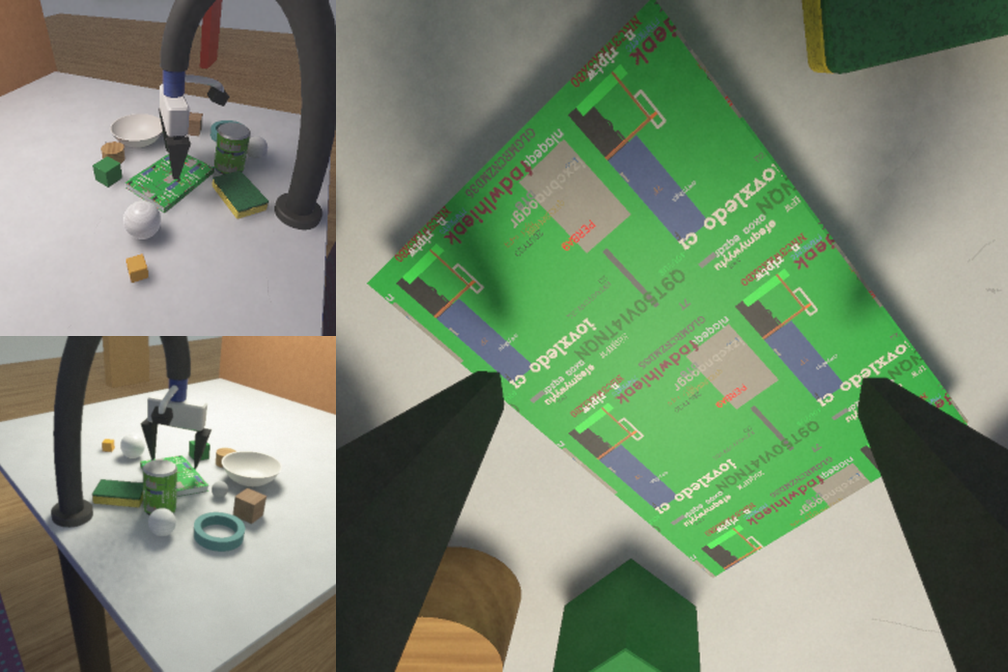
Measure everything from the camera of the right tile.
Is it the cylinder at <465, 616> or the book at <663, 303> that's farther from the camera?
cylinder
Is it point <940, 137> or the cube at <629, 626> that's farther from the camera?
cube at <629, 626>
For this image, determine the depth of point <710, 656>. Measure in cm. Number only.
29.3
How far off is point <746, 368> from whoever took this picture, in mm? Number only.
198
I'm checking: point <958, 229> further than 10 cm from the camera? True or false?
True
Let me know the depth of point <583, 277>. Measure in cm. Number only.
18.2
